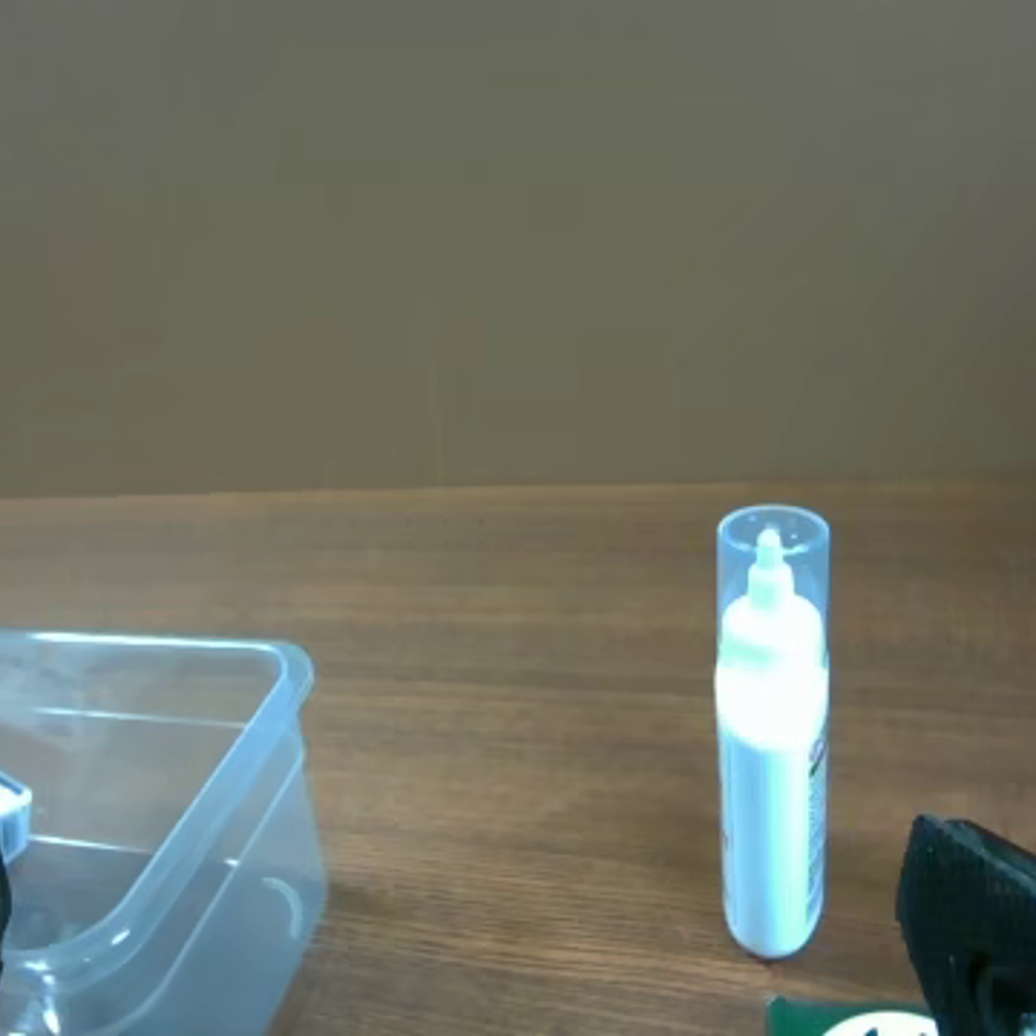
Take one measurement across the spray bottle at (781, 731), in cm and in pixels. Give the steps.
Actual size ≈ 2.8 cm
Endpoints: (720, 731), (823, 732)
Apparent size = sqrt((823 - 720)^2 + (732 - 731)^2) = 103 px
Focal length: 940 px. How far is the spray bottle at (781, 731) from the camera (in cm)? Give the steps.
Depth = focal length * actual size / apparent size = 940 * 2.8 / 103 = 25.6 cm
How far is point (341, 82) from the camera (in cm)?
56.4
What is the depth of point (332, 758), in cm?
41.4
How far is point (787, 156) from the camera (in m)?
0.527
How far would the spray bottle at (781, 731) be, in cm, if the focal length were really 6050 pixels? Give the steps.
Depth = focal length * actual size / apparent size = 6050 * 2.8 / 103 = 164.5 cm
